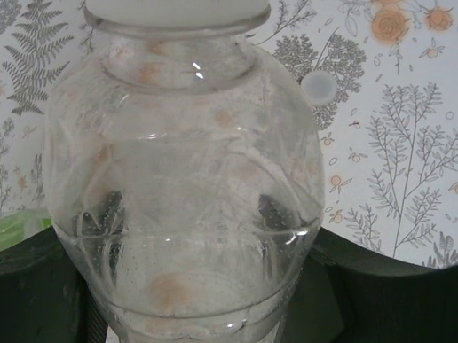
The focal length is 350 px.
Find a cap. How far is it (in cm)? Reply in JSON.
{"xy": [318, 84], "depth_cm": 32.0}
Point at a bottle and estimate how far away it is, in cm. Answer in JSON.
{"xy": [0, 232], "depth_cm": 27.0}
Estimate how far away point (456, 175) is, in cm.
28.8
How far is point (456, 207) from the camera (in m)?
0.29
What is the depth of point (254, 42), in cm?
34.4
